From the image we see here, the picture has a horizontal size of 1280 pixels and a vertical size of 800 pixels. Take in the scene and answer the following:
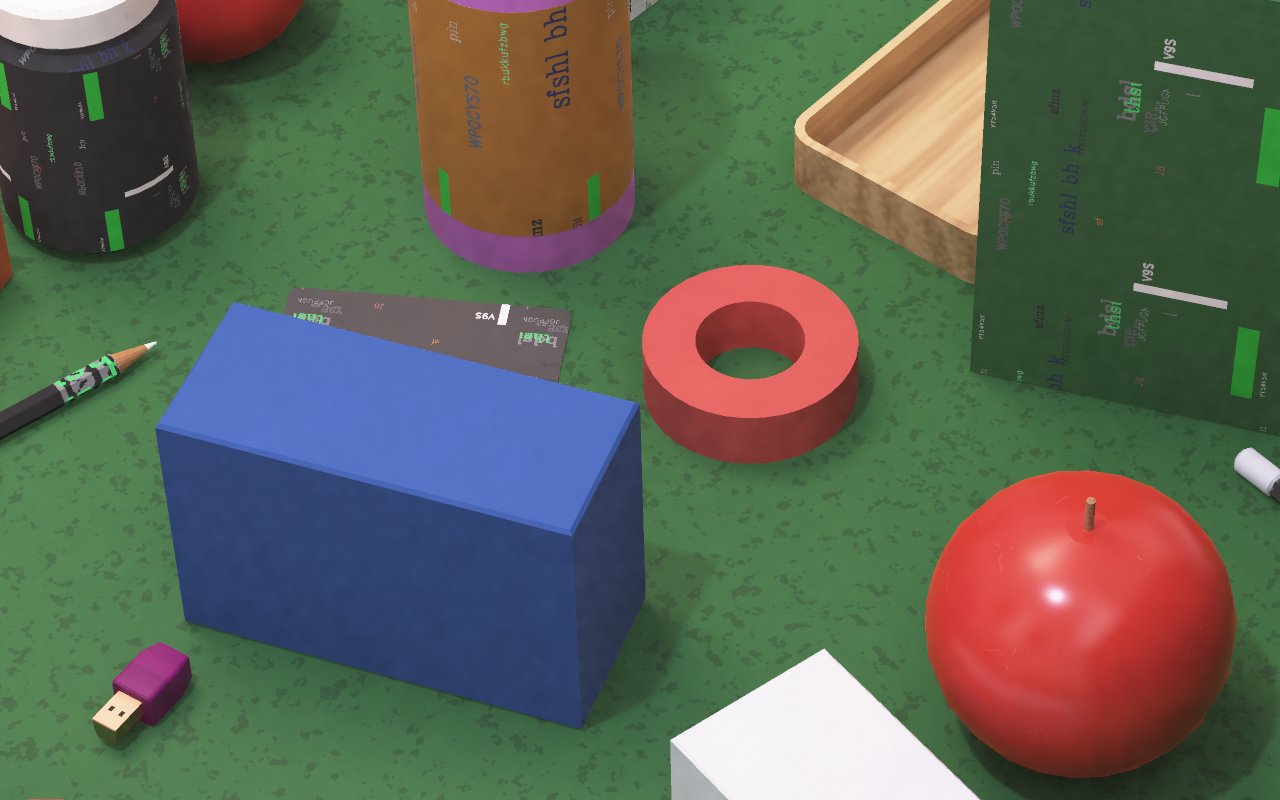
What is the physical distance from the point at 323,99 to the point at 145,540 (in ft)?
0.628

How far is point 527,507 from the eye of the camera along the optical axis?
1038 millimetres

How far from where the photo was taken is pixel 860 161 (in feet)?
4.072

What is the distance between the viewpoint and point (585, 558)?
1.050m

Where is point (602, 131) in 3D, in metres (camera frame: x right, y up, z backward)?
(-0.011, 0.079, -1.187)

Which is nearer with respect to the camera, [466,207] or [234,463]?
[234,463]

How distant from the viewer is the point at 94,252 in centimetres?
121.5

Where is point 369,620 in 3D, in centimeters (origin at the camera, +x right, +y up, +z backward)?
(-7.3, -6.0, -108.8)

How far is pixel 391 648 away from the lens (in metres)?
1.093

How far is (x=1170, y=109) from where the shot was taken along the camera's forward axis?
1.086 m

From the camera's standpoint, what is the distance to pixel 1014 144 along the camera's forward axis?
111.2 centimetres

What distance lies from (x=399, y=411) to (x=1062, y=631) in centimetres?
18.5

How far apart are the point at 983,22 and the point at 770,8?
69 mm

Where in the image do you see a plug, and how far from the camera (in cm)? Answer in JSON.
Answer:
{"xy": [144, 691], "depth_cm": 108.6}

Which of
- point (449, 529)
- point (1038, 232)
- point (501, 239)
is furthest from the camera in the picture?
point (501, 239)

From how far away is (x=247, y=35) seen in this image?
125.6 cm

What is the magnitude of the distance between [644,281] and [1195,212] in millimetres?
183

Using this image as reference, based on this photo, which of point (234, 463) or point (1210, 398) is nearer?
point (234, 463)
